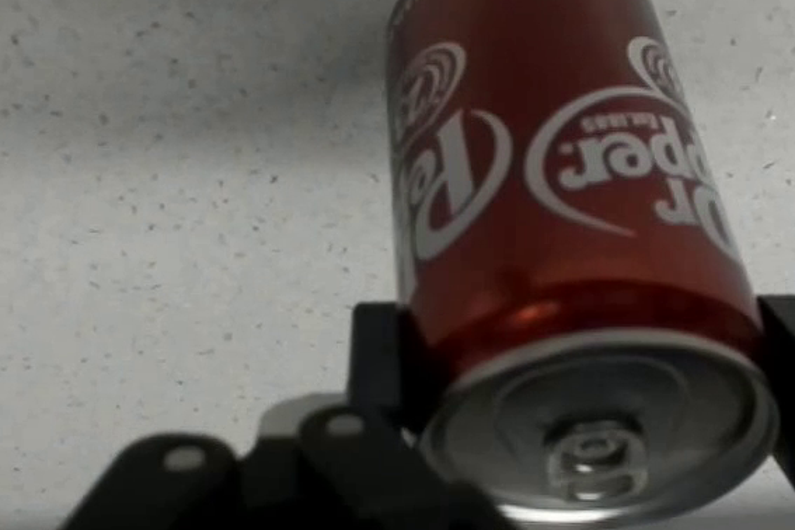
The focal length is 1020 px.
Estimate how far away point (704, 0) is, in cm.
26.3
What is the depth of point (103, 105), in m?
0.281
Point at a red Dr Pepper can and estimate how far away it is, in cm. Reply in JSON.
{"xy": [578, 296], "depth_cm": 14.1}
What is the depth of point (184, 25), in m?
0.261
